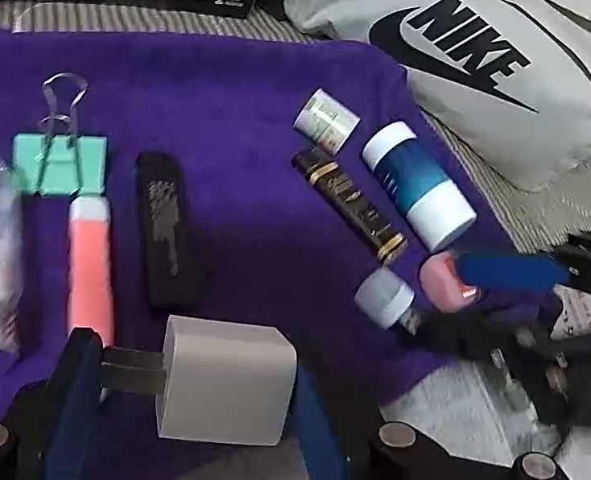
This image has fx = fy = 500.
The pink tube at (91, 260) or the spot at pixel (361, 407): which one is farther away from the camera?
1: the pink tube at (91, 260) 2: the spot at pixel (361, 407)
1
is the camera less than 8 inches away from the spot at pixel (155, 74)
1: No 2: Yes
1
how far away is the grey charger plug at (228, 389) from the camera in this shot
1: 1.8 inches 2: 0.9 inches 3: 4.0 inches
3
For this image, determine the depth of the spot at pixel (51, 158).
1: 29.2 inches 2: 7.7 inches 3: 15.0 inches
2
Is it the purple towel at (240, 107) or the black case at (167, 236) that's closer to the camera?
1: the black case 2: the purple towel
1
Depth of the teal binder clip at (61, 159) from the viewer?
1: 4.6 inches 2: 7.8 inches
2
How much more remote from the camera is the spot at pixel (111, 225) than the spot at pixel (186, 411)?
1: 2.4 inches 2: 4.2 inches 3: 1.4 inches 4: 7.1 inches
2
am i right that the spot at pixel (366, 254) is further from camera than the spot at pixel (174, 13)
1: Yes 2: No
2
